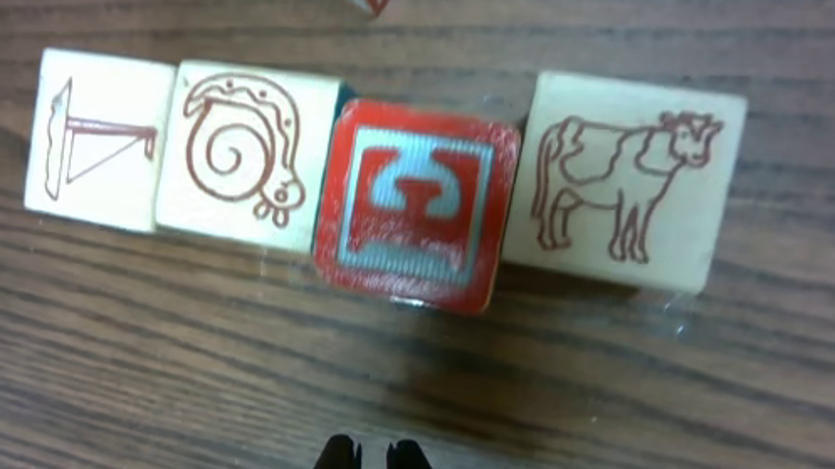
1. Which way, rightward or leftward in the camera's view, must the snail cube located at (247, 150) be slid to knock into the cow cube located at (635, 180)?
rightward
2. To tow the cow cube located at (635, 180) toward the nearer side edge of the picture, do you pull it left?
no
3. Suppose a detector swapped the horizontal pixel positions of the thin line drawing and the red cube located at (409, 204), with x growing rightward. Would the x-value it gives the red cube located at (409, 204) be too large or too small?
too small
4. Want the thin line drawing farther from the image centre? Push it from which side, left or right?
right
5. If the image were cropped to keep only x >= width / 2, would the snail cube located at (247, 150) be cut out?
yes
